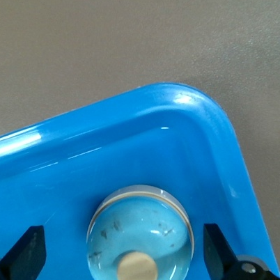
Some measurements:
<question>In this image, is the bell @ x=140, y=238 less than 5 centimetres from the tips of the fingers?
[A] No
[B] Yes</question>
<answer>[B] Yes</answer>
